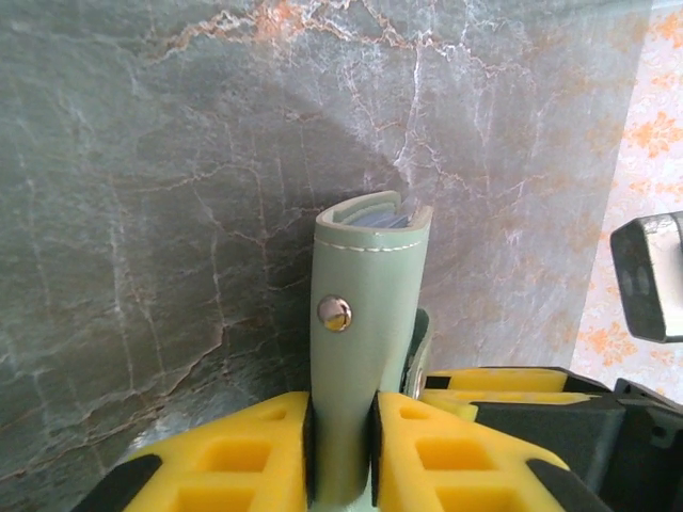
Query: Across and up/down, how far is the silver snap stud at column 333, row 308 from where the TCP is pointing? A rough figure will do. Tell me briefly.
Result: 0.00 meters to the left and 0.03 meters up, roughly.
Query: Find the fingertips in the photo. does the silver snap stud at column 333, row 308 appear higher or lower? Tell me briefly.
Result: The silver snap stud at column 333, row 308 is higher in the photo.
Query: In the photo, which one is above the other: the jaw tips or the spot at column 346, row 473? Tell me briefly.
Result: In the photo, the jaw tips are above the spot at column 346, row 473.
